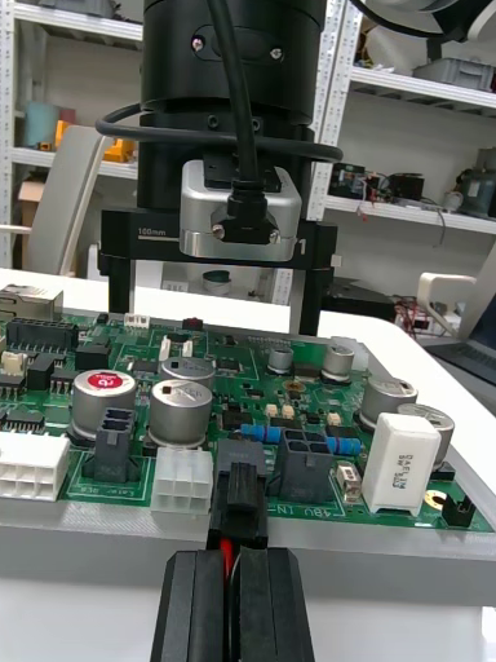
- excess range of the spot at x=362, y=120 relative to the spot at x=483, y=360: 1.28 metres.
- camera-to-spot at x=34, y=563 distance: 0.11 metres.
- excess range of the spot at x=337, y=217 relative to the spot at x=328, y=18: 0.64 metres.
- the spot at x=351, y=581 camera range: 0.12 metres.
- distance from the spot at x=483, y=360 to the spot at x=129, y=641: 1.64 metres.
